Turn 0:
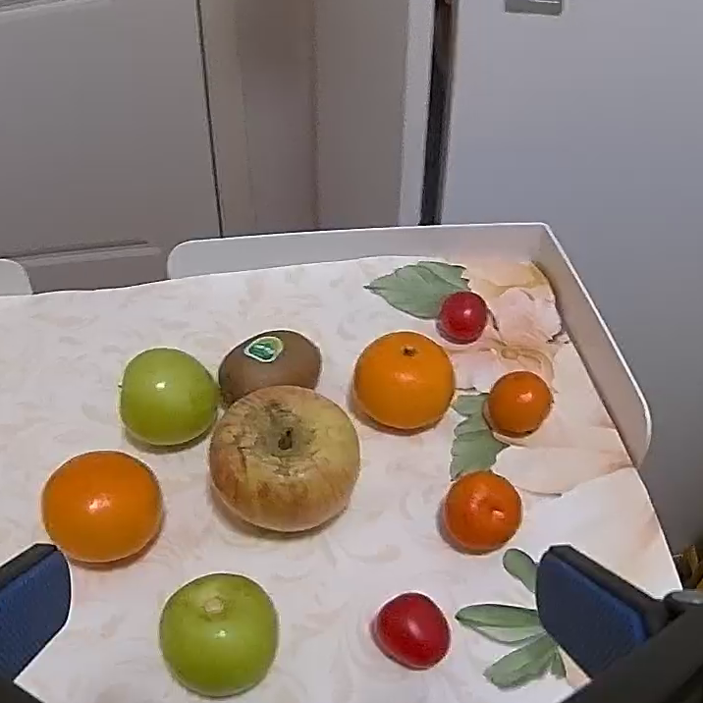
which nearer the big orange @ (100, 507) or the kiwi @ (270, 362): the big orange
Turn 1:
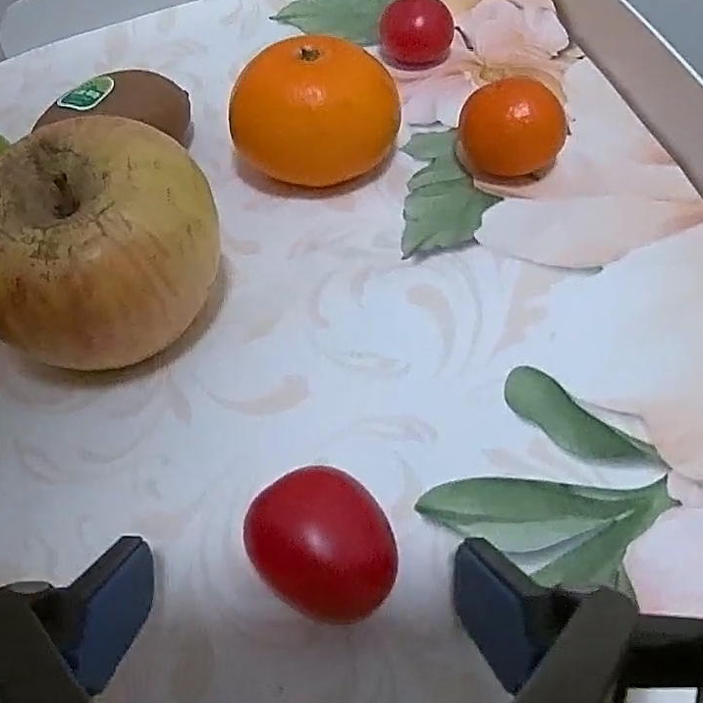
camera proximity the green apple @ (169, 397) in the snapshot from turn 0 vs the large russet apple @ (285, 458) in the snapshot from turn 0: the large russet apple
